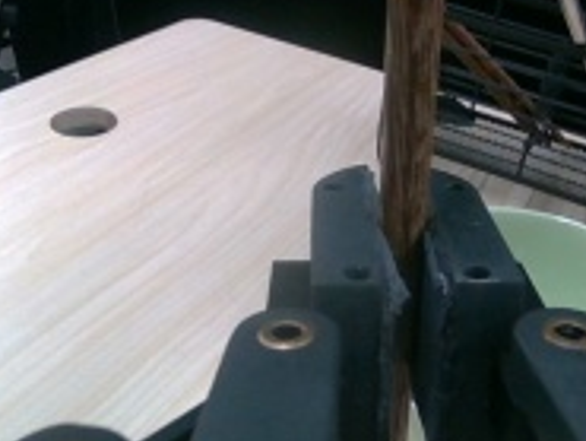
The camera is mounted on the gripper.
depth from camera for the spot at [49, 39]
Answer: 157 centimetres
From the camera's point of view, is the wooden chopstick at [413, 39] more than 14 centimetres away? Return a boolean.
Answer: False
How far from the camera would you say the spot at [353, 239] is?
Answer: 9 centimetres
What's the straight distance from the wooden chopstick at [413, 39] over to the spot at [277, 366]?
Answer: 4 centimetres
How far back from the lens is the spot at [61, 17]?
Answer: 157 centimetres
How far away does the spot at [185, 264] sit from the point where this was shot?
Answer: 40 centimetres
